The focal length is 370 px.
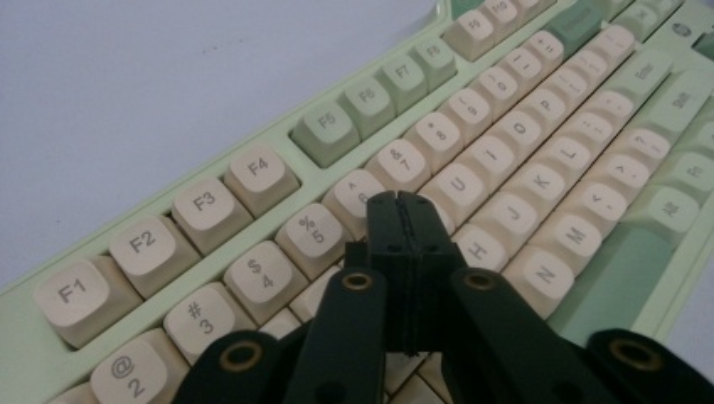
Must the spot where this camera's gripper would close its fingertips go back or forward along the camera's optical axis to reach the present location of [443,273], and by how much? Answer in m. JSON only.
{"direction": "back", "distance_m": 0.039}

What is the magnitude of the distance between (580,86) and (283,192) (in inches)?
5.15

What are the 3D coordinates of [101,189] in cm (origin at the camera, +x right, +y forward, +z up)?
(-10.6, 15.0, 0.5)

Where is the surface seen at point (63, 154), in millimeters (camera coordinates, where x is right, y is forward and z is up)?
(-129, 158, 21)

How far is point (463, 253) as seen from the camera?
0.112m

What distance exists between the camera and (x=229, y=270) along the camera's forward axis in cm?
10.0

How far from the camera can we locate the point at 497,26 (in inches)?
6.38

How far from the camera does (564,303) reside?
0.111 meters

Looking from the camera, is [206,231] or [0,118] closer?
[206,231]

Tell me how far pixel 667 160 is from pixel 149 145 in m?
0.216

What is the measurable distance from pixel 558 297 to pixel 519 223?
0.98 inches

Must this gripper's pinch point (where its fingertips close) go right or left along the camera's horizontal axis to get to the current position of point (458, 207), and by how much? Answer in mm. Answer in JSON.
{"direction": "right", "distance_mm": 24}

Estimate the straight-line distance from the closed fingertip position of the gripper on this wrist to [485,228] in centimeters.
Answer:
3.2

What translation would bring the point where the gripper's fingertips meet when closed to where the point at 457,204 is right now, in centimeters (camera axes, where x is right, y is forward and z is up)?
(2.3, 0.6, 0.7)

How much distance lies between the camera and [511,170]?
0.436 feet

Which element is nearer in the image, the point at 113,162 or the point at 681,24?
the point at 113,162

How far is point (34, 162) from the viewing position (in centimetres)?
15.5

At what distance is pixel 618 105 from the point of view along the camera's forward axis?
149mm

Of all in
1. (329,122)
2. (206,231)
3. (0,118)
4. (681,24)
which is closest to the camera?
(206,231)

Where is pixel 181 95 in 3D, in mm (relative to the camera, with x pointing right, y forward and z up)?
(-87, 179, 53)

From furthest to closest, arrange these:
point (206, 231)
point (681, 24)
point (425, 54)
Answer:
point (681, 24)
point (425, 54)
point (206, 231)

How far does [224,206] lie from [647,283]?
0.132 meters

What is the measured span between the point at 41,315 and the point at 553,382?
0.120m

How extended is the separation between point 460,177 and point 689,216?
0.081 m

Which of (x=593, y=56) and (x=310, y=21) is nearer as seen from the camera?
(x=593, y=56)

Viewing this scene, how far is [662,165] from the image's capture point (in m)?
0.141

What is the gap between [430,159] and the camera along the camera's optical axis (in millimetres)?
127
